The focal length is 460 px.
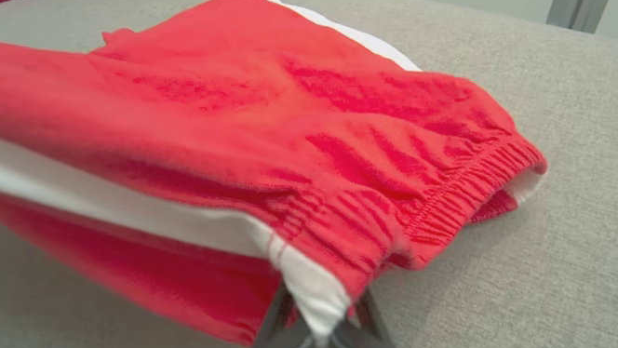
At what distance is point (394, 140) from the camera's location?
212 mm

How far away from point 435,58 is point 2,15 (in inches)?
16.08

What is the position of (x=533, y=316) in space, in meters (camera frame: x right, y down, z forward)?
(0.095, 0.060, 0.188)

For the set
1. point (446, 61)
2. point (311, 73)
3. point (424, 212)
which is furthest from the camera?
point (446, 61)

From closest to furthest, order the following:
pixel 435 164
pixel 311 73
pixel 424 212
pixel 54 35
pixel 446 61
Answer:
pixel 424 212, pixel 435 164, pixel 311 73, pixel 446 61, pixel 54 35

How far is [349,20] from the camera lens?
407 mm

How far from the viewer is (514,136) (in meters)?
0.210

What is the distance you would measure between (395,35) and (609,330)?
27.3cm

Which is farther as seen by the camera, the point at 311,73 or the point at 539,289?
the point at 311,73

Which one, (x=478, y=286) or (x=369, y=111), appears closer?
(x=478, y=286)

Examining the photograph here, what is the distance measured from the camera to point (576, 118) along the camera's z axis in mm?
289

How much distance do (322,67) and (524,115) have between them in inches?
5.06

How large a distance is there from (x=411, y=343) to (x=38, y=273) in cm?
18.7

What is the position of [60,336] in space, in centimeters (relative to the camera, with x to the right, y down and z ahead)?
(-11.6, 7.6, 20.5)

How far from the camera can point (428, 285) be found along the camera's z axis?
0.661ft

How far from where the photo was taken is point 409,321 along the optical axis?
7.48 inches

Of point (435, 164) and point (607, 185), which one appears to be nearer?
point (435, 164)

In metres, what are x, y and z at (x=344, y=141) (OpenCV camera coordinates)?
(0.016, -0.014, 0.210)

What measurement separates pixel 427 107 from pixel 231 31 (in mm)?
168

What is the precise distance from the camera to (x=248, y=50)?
31.6cm

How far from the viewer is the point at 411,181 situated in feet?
0.651

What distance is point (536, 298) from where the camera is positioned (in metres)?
0.194

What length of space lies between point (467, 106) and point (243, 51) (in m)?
0.154
